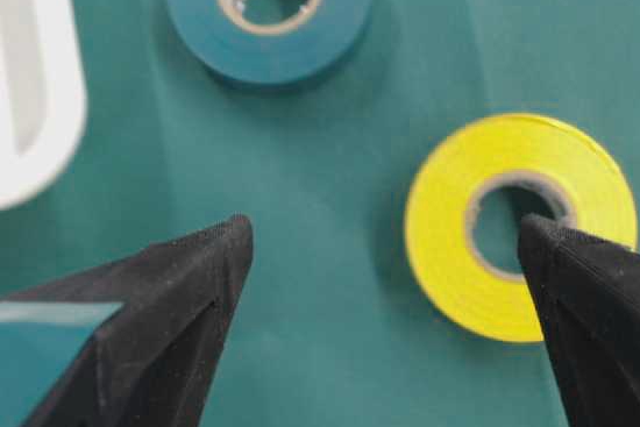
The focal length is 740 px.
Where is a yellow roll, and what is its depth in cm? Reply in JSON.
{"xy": [448, 223], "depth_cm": 23.9}
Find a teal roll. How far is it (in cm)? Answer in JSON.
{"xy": [269, 54], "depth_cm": 25.0}
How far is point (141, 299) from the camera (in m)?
0.11
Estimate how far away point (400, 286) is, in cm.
25.5
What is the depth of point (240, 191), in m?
0.26
